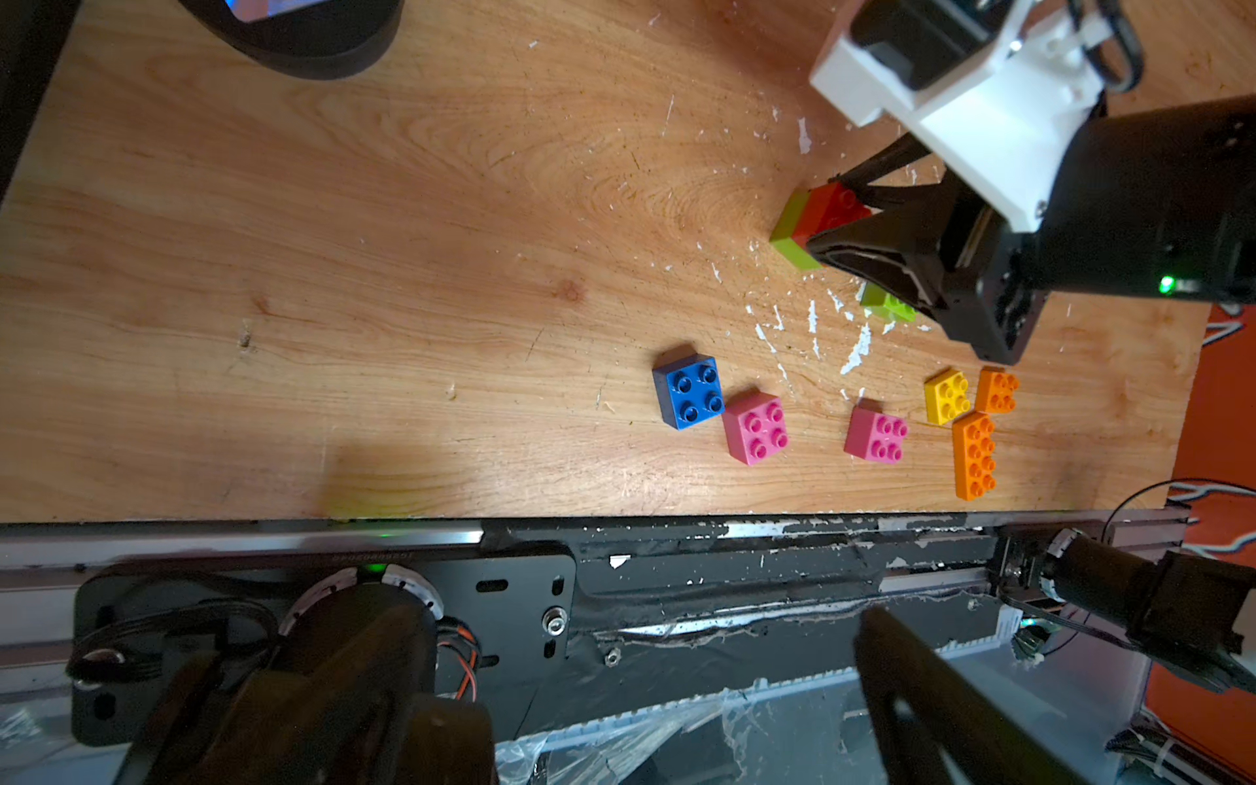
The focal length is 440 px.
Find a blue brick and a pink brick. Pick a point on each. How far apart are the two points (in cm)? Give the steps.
Blue brick: pixel (687, 380), depth ≈ 24.0 cm
Pink brick: pixel (756, 432), depth ≈ 26.1 cm
Gap in the image plane ≈ 5.2 cm
Depth gap = 26.1 − 24.0 = 2.1 cm
Total distance = √(gap in the image plane² + depth gap²) = √(5.2² + 2.1²) = 5.6 cm
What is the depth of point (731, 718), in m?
0.311
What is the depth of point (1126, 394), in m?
0.462
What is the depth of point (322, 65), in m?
0.169
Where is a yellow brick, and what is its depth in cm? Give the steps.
Pixel: (948, 404)
Edges: (946, 371), (949, 421)
Size in pixels = √((949 − 946)² + (421 − 371)²) = 50 px
Physical size ≈ 3.7 cm
Depth = focal length × physical size / size in pixels = 440 × 3.7 / 50 = 32.6 cm
